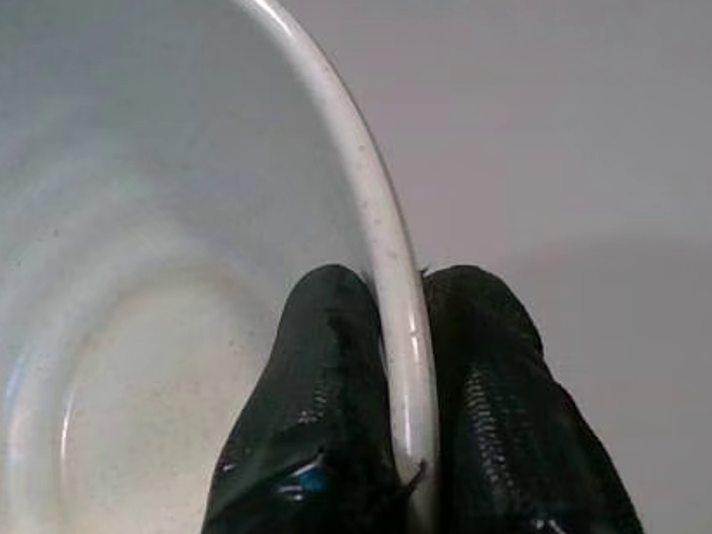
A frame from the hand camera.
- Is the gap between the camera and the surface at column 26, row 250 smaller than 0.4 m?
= Yep
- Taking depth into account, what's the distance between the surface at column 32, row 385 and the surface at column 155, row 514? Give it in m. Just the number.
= 0.05
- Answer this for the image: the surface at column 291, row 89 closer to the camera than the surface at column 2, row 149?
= Yep
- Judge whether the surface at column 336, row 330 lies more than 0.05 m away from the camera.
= Yep
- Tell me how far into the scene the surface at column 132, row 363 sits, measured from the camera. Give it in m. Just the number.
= 0.15
